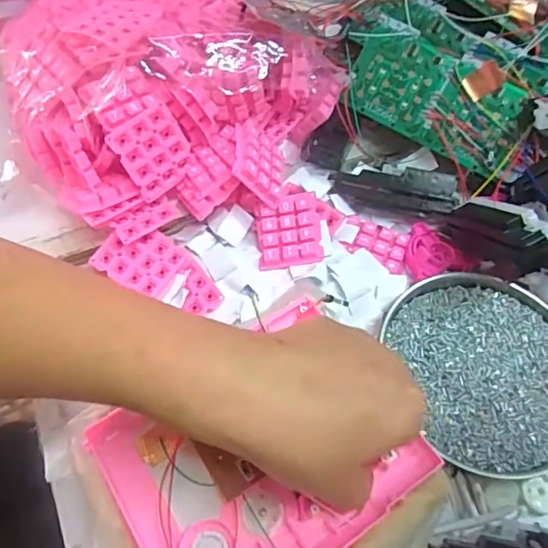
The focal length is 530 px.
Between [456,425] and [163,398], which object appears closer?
[163,398]

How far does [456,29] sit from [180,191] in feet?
0.84

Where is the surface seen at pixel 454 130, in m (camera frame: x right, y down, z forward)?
(0.143, -0.115, 0.420)

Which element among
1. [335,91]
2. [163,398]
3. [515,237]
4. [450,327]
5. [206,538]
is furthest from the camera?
[335,91]

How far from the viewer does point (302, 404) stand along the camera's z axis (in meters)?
0.23

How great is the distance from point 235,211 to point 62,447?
21.0cm

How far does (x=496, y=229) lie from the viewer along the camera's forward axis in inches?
13.54

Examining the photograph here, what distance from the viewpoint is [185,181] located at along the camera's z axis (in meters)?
0.41

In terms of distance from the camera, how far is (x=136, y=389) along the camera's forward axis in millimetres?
211

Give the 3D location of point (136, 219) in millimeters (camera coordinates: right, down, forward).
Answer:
(-105, -42, 401)

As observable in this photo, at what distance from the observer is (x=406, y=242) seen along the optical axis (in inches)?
16.61

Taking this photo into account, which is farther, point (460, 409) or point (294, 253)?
point (294, 253)

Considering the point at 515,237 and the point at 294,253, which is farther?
the point at 294,253

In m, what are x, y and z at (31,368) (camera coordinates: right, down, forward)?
(-0.099, 0.038, 0.214)

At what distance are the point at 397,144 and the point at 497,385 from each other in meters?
0.23

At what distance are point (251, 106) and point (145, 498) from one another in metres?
0.31

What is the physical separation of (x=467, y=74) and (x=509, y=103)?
39mm

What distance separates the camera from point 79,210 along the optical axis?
1.246 ft

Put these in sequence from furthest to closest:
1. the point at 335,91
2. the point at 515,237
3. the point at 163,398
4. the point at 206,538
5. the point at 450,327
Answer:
the point at 335,91, the point at 450,327, the point at 515,237, the point at 206,538, the point at 163,398

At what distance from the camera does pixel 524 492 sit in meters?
0.33

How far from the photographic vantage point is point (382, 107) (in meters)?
0.43

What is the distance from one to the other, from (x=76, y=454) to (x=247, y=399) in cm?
14.7

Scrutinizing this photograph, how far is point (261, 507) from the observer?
30.1 cm
